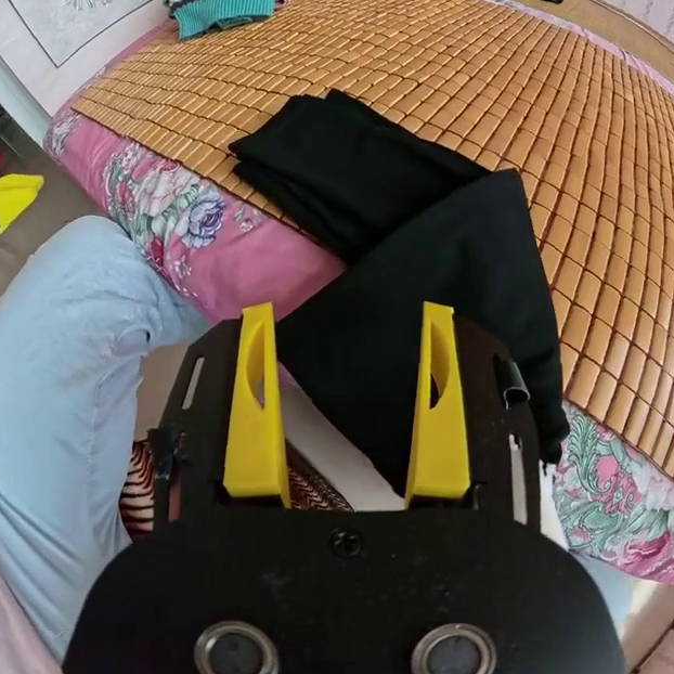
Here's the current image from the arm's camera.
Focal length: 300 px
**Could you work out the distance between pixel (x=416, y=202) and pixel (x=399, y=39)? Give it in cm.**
35.9 cm

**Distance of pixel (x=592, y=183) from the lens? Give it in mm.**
223 mm

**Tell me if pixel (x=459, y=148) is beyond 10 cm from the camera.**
yep

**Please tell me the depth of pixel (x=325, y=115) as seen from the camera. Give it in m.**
0.258 m

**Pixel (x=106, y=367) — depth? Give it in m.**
0.237 m

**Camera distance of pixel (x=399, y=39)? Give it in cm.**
32.0 cm

